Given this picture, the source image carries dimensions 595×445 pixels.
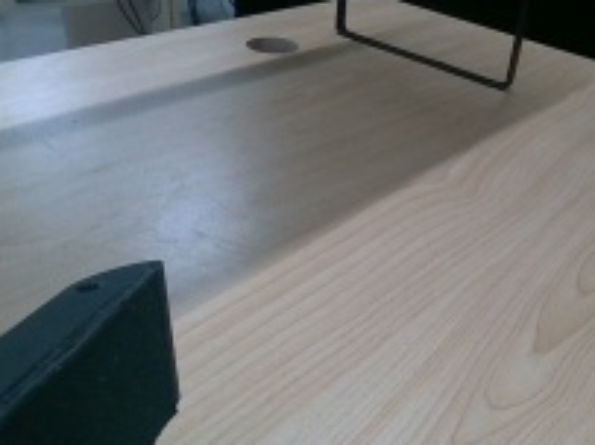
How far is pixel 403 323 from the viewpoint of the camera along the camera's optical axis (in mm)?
314

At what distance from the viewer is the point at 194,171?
448 mm

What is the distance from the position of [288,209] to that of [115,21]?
1.595 m

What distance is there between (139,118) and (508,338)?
339 mm

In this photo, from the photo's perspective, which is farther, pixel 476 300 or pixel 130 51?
pixel 130 51

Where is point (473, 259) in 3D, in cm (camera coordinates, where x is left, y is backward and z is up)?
(-10.3, -36.4, -2.2)

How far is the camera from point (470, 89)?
613mm

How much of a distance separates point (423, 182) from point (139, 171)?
191 millimetres

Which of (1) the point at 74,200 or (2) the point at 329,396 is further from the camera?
(1) the point at 74,200

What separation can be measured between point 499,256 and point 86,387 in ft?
1.071

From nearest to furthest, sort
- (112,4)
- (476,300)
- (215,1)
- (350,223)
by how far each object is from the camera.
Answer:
(476,300)
(350,223)
(112,4)
(215,1)

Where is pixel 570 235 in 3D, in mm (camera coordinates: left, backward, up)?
(-175, -389, -8)

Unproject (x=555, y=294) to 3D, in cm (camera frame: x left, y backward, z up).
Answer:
(-14.3, -33.5, -4.0)

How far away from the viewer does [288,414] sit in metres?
0.265

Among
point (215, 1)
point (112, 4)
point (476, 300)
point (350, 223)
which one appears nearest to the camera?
point (476, 300)

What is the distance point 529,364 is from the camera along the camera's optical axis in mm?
289

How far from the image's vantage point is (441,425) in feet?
0.846

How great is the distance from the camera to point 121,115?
0.526 meters

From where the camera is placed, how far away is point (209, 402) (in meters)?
0.272

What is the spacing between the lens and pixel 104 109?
53.3 cm

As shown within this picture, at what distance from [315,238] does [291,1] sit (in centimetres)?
137.5

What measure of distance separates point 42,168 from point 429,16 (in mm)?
583

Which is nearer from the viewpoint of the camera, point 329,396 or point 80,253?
point 329,396
